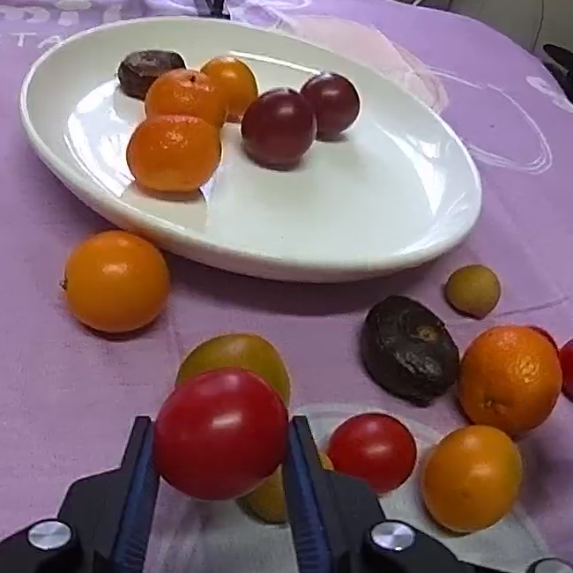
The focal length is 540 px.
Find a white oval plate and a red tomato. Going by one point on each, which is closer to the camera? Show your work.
White oval plate: at (358, 241), depth ≈ 25.9 cm
Red tomato: at (219, 433), depth ≈ 10.6 cm
Compare the depths: 10.6 < 25.9
Closer to the camera: red tomato
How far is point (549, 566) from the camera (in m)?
0.065
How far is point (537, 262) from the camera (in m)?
0.292
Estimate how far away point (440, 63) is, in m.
0.453
